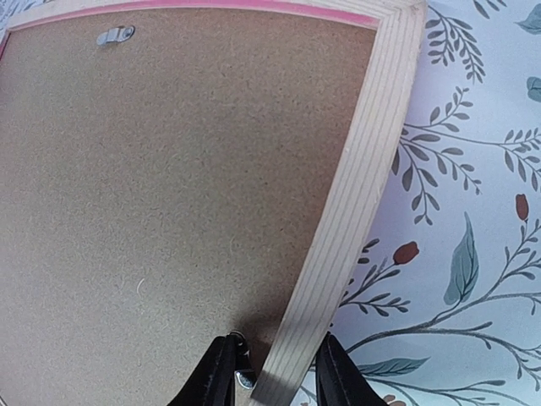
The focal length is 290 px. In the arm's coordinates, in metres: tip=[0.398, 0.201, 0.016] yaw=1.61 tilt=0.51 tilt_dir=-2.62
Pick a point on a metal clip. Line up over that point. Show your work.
Metal clip: at (119, 34)
Where the gripper would land: (275, 349)
Offset right in the picture ~ -0.085 m
Offset up in the picture ~ 0.145 m
Picture right, in the arm's axes = (cos(yaw), sin(yaw)) = (cos(1.61), sin(1.61)) = (-0.039, 0.999)
Picture up, in the arm's axes = (-sin(yaw), cos(yaw)) = (-0.999, -0.039)
Move = offset right * picture right + offset up * picture up = -0.085 * (-0.039, 0.999) + 0.145 * (-0.999, -0.039) = (-0.142, -0.091) m
Target = tip + move = (0.398, 0.201) + (-0.142, -0.091) = (0.256, 0.110) m
Length of the move = sqrt((-0.142)**2 + (-0.091)**2) = 0.169 m
Lined up to begin with (within 0.02 m)? 0.169 >= 0.02, so no
